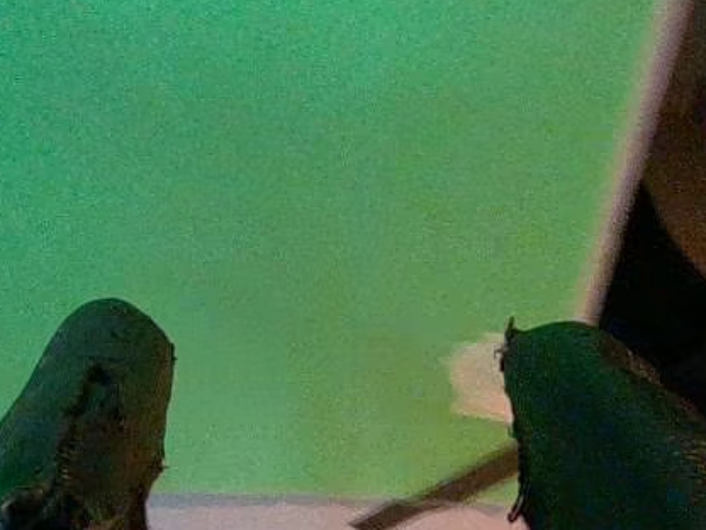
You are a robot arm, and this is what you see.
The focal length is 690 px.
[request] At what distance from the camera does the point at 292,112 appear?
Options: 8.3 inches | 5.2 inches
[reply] 8.3 inches
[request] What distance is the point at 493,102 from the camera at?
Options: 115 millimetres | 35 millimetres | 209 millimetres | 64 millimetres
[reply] 209 millimetres
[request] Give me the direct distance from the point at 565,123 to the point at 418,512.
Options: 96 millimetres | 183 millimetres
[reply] 183 millimetres
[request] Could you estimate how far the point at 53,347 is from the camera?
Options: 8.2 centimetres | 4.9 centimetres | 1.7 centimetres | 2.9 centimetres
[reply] 8.2 centimetres
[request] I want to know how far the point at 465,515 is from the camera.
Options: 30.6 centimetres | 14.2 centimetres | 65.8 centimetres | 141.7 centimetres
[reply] 30.6 centimetres
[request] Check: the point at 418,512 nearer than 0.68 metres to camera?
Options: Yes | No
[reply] Yes
